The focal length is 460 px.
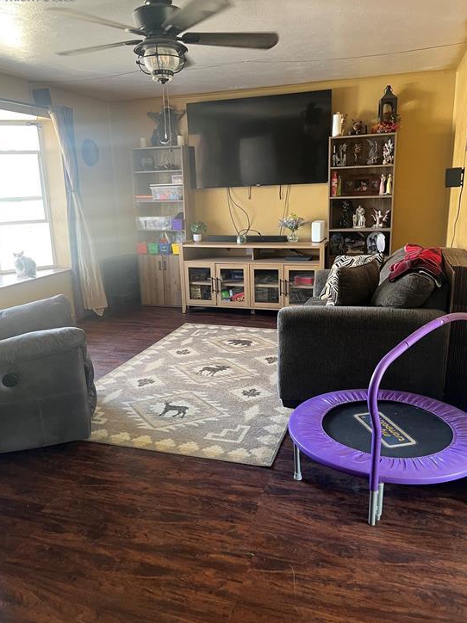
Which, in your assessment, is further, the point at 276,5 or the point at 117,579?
the point at 276,5

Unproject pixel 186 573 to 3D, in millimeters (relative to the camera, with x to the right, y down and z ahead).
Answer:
(-168, 939, 1657)

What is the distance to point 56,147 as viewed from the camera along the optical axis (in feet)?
15.3

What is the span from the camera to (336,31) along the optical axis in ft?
10.5

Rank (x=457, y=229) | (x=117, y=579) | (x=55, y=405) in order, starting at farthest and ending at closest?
(x=457, y=229) → (x=55, y=405) → (x=117, y=579)

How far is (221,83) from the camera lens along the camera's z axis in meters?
4.67

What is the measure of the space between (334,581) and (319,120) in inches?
170

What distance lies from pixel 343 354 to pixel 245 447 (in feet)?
2.45

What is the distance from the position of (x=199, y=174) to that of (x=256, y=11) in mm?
2604

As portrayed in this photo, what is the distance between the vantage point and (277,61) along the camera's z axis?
3927mm

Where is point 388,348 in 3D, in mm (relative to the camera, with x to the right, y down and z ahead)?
(849, 205, 2534)

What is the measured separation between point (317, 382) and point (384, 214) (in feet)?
9.01

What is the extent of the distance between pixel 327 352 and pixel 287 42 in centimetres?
240

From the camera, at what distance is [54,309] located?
2873mm

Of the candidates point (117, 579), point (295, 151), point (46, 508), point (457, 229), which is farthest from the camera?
point (295, 151)

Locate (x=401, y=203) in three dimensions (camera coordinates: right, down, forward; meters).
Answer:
(1.77, -1.14, 4.82)

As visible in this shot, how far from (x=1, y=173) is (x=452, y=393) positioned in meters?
4.32

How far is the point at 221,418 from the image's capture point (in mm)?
2773

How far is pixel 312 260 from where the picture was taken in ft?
15.8

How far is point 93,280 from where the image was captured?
494 centimetres

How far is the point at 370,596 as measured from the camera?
154cm
